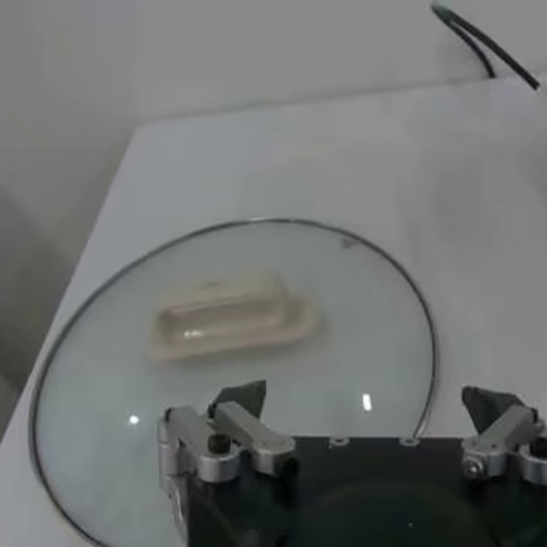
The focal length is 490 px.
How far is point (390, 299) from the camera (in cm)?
37.3
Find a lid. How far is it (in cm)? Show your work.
Pixel: (353, 375)
Endpoints: (33, 457), (413, 282)
Size in pixels = √((413 − 33)² + (457 − 282)²) = 418 px
Actual size ≈ 28.5 cm
Distance from the camera = focal length × actual size ÷ size in pixels = 490 × 28.5 ÷ 418 = 33.4 cm
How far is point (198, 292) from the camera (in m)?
0.310
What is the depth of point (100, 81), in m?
0.568
